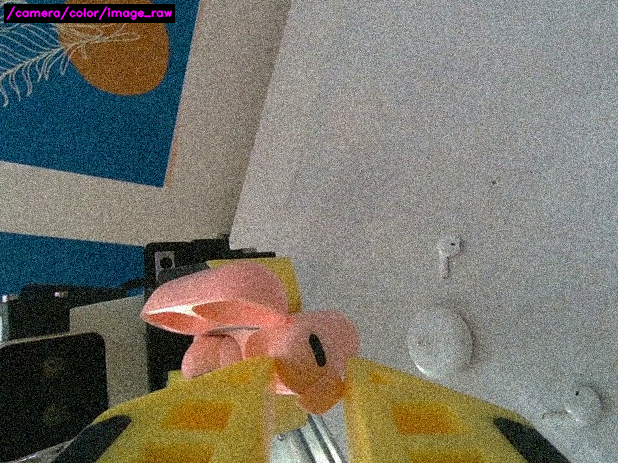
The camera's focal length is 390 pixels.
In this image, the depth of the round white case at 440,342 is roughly 262 millimetres.
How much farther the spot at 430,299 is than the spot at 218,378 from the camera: 221 millimetres.
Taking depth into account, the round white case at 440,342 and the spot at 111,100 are 625 millimetres apart.
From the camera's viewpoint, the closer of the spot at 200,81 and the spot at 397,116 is the spot at 397,116.
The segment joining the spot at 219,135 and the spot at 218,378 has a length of 698 millimetres.
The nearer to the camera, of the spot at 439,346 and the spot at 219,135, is the spot at 439,346.
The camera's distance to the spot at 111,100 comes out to 633 millimetres.
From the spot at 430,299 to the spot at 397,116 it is 168 millimetres.
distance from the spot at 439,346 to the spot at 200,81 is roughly 603 millimetres
